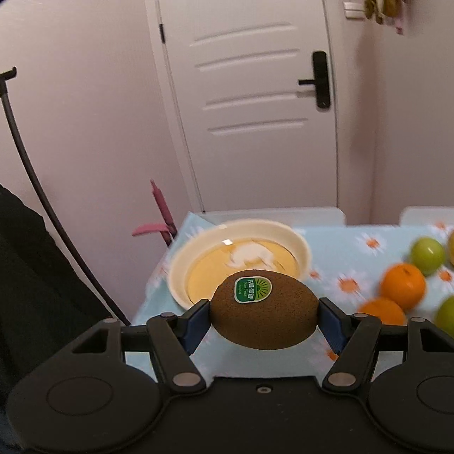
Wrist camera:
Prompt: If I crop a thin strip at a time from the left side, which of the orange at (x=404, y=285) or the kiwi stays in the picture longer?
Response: the orange

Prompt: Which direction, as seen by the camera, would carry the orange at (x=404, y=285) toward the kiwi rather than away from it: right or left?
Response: left

